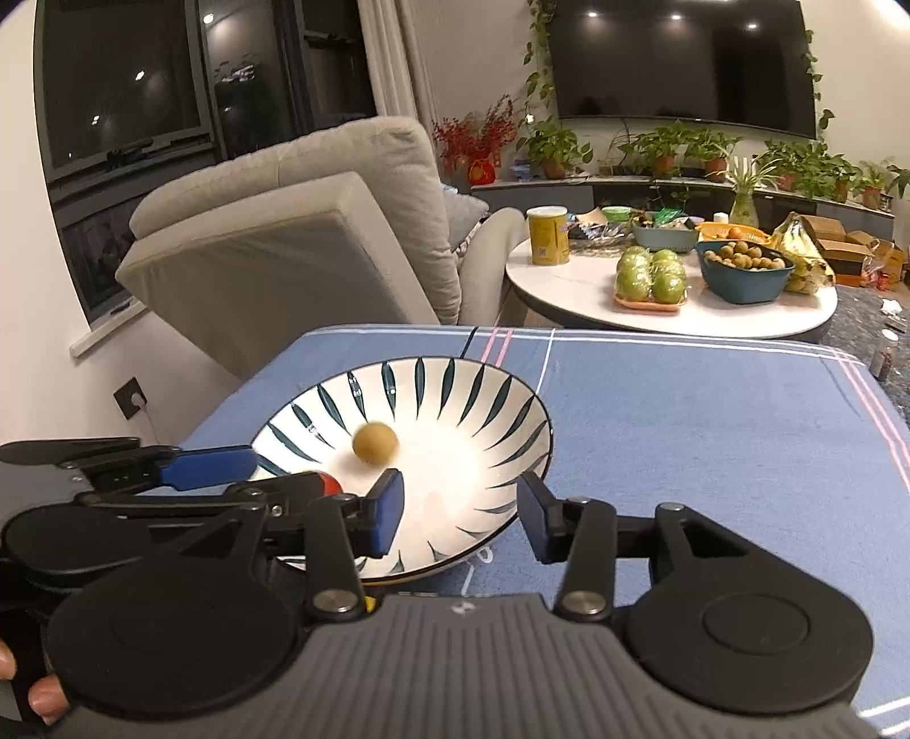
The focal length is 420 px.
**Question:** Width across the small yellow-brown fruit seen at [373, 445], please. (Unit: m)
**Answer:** 0.028

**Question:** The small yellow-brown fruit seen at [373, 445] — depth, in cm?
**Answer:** 25.3

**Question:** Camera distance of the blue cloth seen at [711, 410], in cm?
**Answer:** 25.7

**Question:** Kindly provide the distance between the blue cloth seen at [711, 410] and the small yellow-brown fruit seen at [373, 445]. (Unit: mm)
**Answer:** 228

